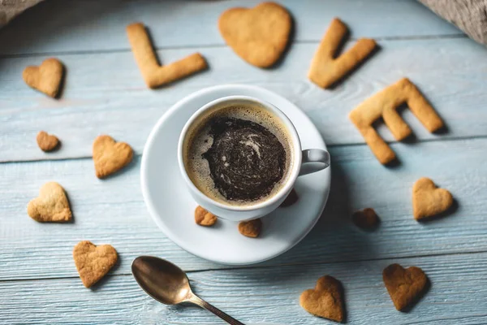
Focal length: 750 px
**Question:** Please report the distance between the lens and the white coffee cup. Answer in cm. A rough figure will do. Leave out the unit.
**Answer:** 53

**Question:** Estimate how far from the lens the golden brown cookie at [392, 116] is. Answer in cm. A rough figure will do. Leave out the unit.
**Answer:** 64

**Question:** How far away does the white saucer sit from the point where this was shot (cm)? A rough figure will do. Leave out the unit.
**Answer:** 58

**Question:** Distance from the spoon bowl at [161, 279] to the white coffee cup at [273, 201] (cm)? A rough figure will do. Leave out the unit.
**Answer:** 12

